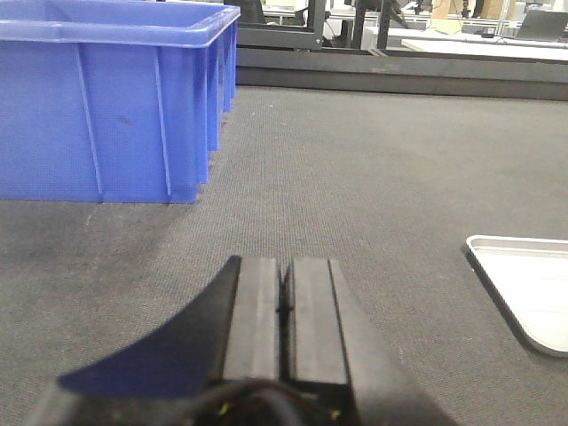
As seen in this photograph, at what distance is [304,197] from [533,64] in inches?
30.69

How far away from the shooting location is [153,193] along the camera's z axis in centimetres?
44.8

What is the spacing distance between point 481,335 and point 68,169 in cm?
38.3

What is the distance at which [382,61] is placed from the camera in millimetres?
977

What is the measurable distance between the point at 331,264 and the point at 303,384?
0.044 m

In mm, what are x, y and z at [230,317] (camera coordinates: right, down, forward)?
(-9, 26, 92)

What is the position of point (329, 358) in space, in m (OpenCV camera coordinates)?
(0.011, 0.031, 0.083)

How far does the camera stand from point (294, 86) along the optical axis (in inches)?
39.68

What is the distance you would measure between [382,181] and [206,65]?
262 millimetres

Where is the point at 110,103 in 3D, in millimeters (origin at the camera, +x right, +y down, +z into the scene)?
(-147, -82, 397)

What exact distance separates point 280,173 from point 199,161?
0.443ft

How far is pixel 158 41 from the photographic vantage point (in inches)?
14.42

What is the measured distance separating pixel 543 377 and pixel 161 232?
0.313 meters

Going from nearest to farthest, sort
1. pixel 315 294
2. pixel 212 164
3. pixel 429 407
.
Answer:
pixel 429 407 < pixel 315 294 < pixel 212 164

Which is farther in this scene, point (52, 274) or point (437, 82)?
point (437, 82)

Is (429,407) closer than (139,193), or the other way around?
(429,407)

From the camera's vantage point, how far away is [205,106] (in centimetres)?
42.7

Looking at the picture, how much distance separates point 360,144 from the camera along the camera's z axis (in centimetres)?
68.1

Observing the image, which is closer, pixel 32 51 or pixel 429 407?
pixel 429 407

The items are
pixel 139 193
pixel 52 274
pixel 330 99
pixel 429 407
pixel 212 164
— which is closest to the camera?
pixel 429 407

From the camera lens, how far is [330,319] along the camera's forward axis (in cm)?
9.5

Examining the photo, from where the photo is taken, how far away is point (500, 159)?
65.2 centimetres

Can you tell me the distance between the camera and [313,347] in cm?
8.6
